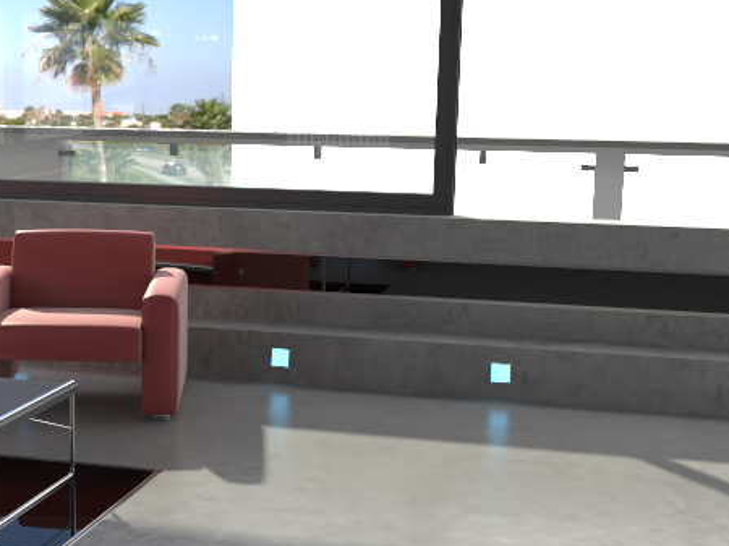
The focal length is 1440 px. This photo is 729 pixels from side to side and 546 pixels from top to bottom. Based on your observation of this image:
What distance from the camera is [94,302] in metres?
7.93

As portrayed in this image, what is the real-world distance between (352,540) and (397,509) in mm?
466

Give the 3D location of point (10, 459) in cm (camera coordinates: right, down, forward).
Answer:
(-164, 87, 653)

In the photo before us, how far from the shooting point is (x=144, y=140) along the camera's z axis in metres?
8.94

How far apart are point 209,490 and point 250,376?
226 cm

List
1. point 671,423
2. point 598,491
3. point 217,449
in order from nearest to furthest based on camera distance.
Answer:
point 598,491
point 217,449
point 671,423

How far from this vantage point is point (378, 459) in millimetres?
6783

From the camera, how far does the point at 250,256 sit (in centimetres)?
871

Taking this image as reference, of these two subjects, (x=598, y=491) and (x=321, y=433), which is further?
(x=321, y=433)

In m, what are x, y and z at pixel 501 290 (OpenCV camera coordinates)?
(0.78, 0.11, 8.46)

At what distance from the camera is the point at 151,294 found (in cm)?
727

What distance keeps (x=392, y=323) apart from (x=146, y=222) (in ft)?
5.38

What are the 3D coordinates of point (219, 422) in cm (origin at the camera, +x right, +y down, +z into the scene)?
(-75, 77, 738)

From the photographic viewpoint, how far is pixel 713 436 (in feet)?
24.5

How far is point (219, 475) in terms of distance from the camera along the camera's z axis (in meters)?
6.40

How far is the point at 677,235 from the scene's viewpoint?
823 centimetres

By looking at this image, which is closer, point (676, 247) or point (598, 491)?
point (598, 491)

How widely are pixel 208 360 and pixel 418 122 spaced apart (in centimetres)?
187

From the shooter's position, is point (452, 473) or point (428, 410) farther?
point (428, 410)

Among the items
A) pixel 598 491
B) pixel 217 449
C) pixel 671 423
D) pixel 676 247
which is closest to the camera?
pixel 598 491

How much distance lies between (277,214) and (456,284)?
1138 millimetres

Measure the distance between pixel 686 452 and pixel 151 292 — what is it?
108 inches

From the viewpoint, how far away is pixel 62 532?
5518 millimetres
